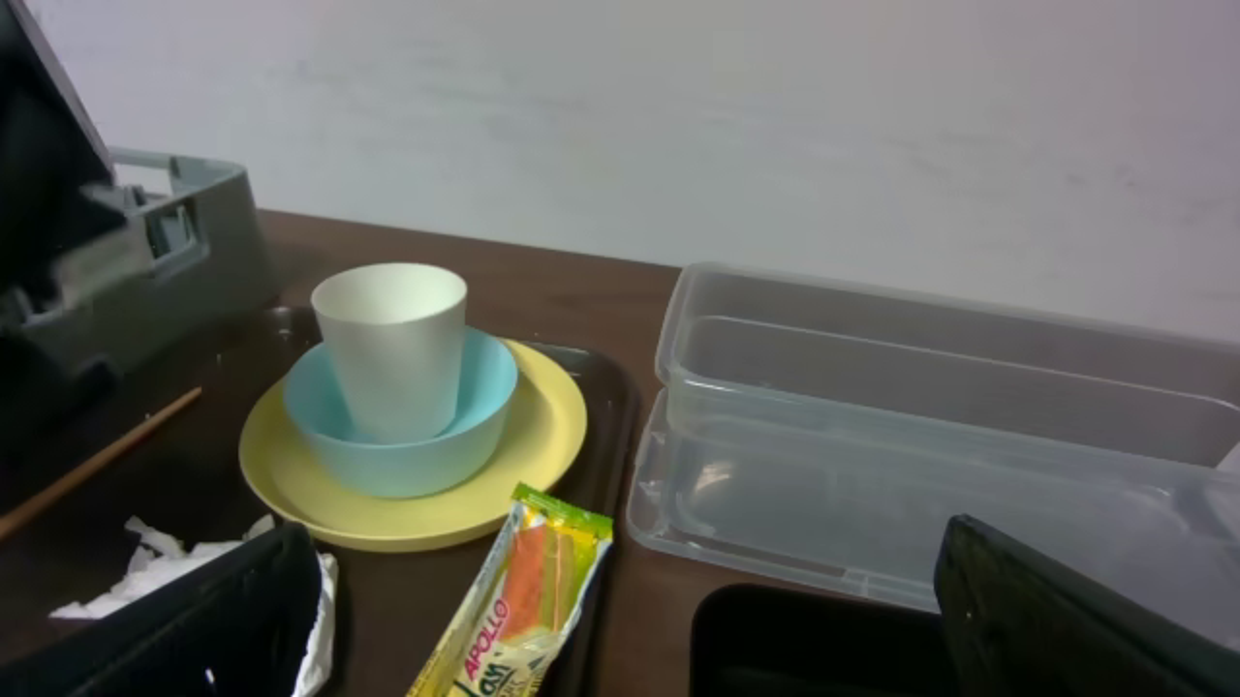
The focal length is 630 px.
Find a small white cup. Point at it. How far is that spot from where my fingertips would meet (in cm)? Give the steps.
Where the fingertips would meet: at (613, 576), depth ≈ 9.5 cm
Small white cup: at (390, 306), depth ≈ 33.9 cm
Forward = object depth − fingertip depth = 33.9 − 9.5 = 24.4 cm
Right of the fingertips ≈ -12.1 cm
Down from the fingertips ≈ -5.6 cm
Straight-line distance = √(forward² + right² + down²) = √(24.4² + (-12.1)² + (-5.6)²) = 27.8 cm
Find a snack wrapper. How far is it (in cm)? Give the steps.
Location: (514, 620)
Opposite edges: (470, 587), (566, 638)
Apparent size = √((566 − 470)² + (638 − 587)²) = 109 px
Physical size ≈ 4.4 cm
Depth = focal length × physical size / apparent size = 630 × 4.4 / 109 = 25.4 cm
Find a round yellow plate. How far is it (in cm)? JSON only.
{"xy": [355, 521], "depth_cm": 30.2}
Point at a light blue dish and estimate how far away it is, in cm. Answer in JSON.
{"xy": [419, 467], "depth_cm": 29.9}
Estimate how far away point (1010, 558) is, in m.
0.08
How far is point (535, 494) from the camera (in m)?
0.29
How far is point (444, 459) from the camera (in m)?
0.30
